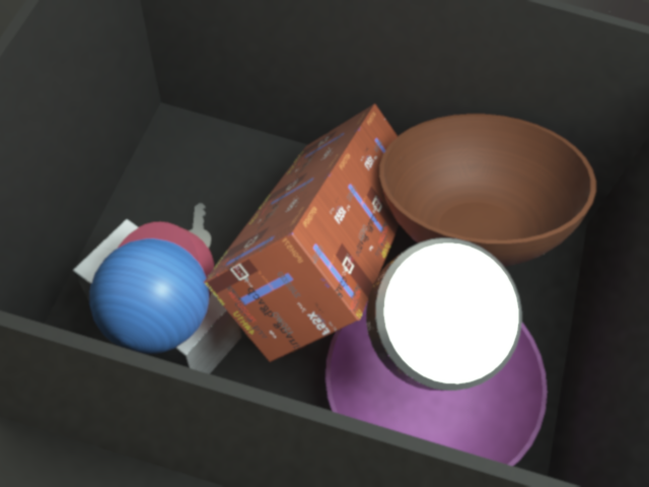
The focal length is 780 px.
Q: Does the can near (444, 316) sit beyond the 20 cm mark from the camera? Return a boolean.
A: true
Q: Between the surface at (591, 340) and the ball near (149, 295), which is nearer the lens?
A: the ball near (149, 295)
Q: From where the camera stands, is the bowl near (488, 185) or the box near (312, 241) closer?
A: the box
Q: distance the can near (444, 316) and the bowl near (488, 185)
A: 17.7 cm
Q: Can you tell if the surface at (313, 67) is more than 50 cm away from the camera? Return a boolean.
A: true
